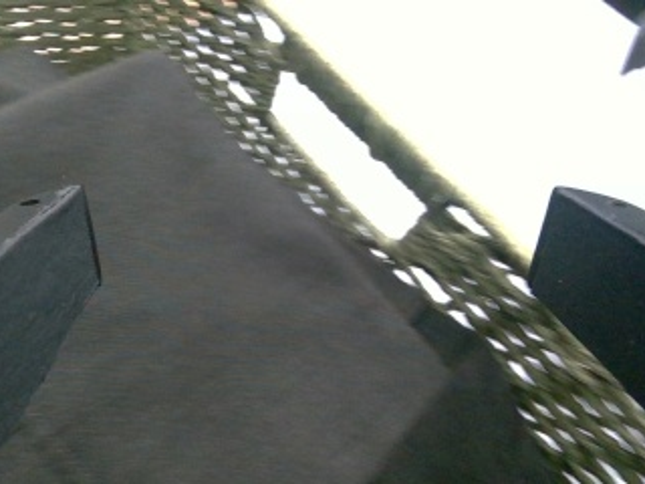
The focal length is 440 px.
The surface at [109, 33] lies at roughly 249 millimeters from the camera.
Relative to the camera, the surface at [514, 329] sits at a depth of 156 millimeters.
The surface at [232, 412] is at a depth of 142 millimeters.
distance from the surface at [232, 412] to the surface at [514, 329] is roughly 100 millimeters
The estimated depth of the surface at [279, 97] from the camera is 187 millimeters.
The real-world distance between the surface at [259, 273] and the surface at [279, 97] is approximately 78 millimeters.
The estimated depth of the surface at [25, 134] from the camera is 155 millimeters.
